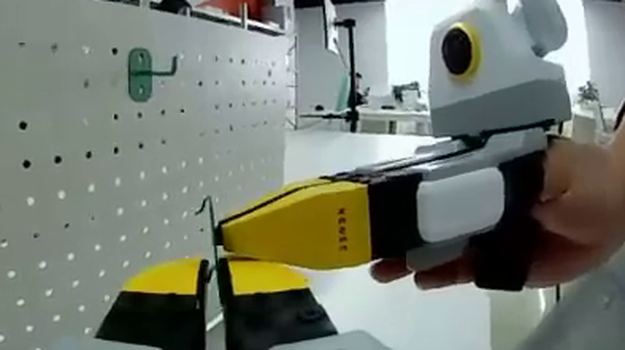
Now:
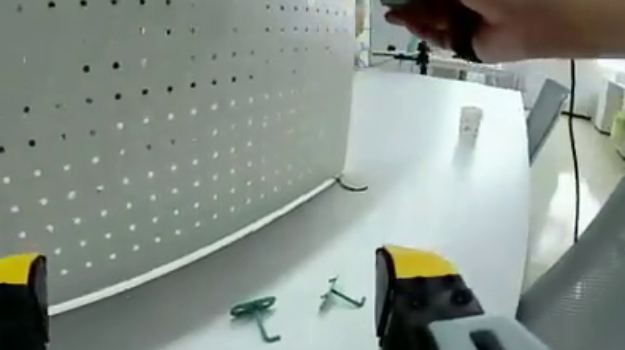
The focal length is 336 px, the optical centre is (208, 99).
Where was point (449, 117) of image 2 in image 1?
hidden
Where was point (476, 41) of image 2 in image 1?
moved
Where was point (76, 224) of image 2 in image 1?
out of view
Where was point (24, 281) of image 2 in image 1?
on the gripper
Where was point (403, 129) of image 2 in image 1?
hidden
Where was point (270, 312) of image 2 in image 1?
out of view
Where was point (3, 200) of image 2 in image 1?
out of view
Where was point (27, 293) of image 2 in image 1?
on the gripper
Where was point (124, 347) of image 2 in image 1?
out of view
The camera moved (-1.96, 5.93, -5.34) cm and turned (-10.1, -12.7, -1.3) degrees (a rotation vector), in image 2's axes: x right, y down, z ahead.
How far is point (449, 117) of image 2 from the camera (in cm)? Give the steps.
In image 1: hidden, so can't triangulate
Depth by eye ~ 86.6 cm
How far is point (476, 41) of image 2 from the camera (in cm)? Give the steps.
In image 1: it moved, so can't triangulate
Depth by eye ~ 21.3 cm
